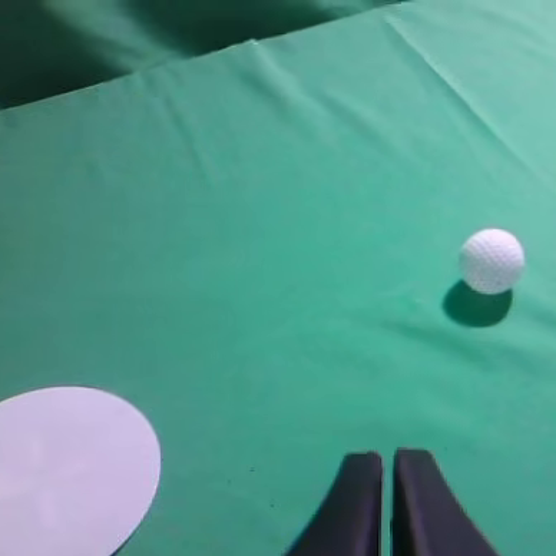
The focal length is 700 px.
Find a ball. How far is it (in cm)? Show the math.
Position in the image: (490, 254)
Opposite edges: (492, 228), (492, 294)
Size in pixels = 294 − 228 = 66 px
True size ≈ 4.0 cm
Distance = focal length × true size ÷ size in pixels = 700 × 4.0 ÷ 66 = 42.4 cm
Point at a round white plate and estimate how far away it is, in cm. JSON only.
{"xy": [45, 480], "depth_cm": 37.2}
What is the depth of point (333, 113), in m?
0.593
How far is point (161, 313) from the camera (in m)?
0.455
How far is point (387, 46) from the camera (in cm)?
66.2
